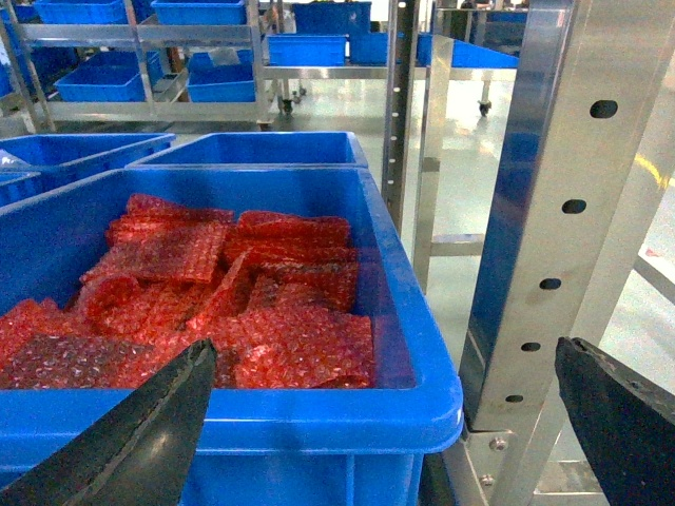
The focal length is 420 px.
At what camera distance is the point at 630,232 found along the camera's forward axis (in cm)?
27.3

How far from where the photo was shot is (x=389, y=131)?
0.848 meters

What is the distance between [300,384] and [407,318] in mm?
91

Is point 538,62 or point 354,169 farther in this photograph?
point 354,169

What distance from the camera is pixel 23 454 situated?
0.140 m

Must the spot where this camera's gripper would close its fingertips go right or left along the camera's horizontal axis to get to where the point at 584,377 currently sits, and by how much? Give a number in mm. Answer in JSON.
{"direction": "right", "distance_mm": 42}

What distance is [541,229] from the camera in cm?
22.7

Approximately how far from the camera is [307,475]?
162mm

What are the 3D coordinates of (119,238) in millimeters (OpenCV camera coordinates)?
(-269, -27, 508)

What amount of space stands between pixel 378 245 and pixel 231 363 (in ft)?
0.424

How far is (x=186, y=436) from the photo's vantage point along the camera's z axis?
0.086 m

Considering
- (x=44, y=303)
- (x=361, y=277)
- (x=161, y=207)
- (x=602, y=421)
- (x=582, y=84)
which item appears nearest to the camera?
(x=602, y=421)

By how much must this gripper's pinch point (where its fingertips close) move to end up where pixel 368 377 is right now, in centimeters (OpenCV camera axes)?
(0.7, 5.3, 17.6)

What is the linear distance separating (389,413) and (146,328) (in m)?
0.268

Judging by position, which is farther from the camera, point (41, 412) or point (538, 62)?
point (538, 62)

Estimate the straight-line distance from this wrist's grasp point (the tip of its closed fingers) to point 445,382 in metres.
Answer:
0.070

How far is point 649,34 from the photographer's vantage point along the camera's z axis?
0.177 metres

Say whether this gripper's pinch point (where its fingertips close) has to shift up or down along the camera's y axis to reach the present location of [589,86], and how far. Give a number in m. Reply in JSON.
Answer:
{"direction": "up", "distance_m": 0.101}

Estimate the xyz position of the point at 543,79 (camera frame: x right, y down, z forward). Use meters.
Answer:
(0.094, -0.086, 0.199)

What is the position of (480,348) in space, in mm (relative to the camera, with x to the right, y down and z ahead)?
(94, 60, 294)

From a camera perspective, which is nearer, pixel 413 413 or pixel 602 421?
pixel 602 421

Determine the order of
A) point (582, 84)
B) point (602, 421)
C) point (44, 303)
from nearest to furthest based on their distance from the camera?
point (602, 421) < point (582, 84) < point (44, 303)

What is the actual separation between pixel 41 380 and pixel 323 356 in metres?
0.172

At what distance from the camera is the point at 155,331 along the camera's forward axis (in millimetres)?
348

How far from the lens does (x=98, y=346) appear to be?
301mm

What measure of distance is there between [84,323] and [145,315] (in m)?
0.044

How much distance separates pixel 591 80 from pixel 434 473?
26.2 centimetres
